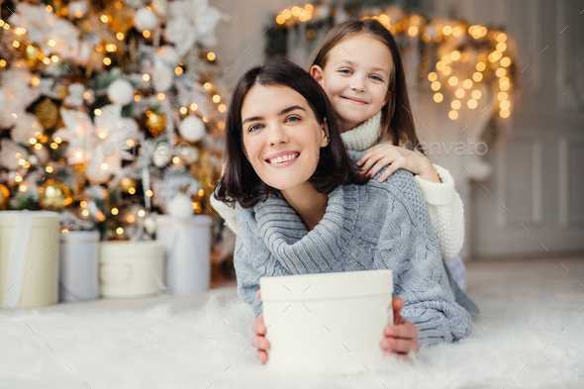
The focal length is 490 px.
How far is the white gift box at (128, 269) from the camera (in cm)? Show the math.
Opposite edges: (99, 269), (165, 269)
Actual size ≈ 23.8 cm
Size in the image = 165 - 99 = 66 px
Depth = focal length · actual size / size in the image = 490 · 23.8 / 66 = 176.7 cm
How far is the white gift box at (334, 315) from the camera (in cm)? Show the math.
Opposite edges: (263, 320), (393, 320)
Actual size ≈ 17.3 cm
Size in the image = 393 - 263 = 130 px
Depth = focal length · actual size / size in the image = 490 · 17.3 / 130 = 65.2 cm
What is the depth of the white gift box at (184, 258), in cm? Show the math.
Opposite edges: (184, 219), (184, 293)
Actual size ≈ 28.3 cm
Size in the image = 293 - 219 = 74 px
Depth = focal length · actual size / size in the image = 490 · 28.3 / 74 = 187.4 cm
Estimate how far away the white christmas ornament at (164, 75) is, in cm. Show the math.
Opposite edges: (160, 59), (160, 91)
Actual size ≈ 12.8 cm
Size in the image = 91 - 59 = 32 px
Depth = focal length · actual size / size in the image = 490 · 12.8 / 32 = 196.0 cm
